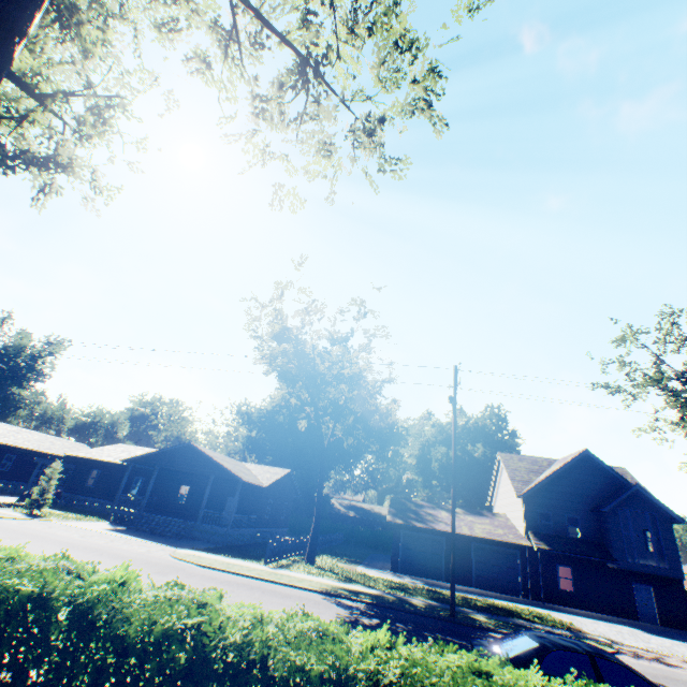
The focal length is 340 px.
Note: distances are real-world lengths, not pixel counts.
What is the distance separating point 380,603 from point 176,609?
1343 centimetres

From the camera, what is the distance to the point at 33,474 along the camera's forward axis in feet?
116

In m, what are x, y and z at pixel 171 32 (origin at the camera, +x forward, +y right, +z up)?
(9.70, -4.87, 8.78)

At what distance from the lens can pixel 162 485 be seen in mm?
32625

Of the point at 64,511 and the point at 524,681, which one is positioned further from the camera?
the point at 64,511

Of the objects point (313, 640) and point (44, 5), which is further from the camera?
point (44, 5)

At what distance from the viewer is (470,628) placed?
14.1 metres

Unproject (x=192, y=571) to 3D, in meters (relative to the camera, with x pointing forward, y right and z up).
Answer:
(15.52, -6.82, -10.31)

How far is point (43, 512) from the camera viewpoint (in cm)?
2553

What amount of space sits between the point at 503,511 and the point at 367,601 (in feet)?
74.3

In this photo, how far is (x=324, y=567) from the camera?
22.4 m

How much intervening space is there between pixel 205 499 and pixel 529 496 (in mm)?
25836

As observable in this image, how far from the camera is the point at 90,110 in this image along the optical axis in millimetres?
8141

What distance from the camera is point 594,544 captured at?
83.9 feet

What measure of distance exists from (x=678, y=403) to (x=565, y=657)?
76.8ft

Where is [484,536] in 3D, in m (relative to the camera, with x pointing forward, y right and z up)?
(26.12, 10.74, -14.65)

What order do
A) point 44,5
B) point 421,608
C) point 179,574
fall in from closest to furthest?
point 44,5, point 179,574, point 421,608

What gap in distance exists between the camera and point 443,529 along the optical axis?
26.6 meters

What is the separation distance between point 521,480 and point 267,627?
30919mm

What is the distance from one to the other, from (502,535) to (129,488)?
110 ft

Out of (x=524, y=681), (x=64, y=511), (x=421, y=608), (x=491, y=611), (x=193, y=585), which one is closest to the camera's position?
(x=524, y=681)

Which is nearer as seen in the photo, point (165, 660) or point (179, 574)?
point (165, 660)

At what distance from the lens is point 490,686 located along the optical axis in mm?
4066
